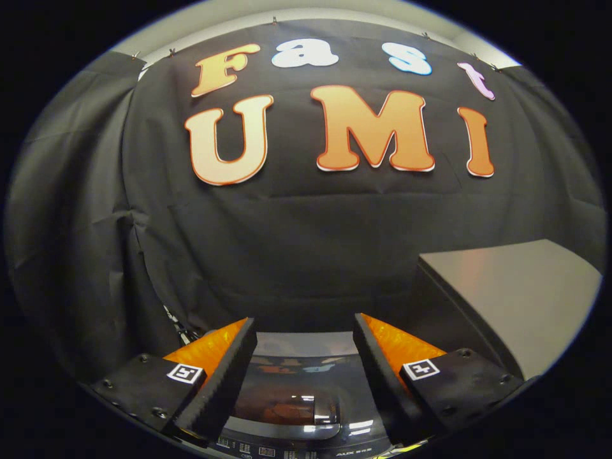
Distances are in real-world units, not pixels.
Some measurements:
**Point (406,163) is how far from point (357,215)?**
26.2 centimetres.

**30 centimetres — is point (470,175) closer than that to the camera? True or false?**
False.

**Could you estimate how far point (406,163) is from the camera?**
59.6 centimetres.

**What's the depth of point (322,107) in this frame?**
56.1 centimetres.

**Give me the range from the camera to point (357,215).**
66.7 centimetres.

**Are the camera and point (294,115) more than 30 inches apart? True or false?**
False.

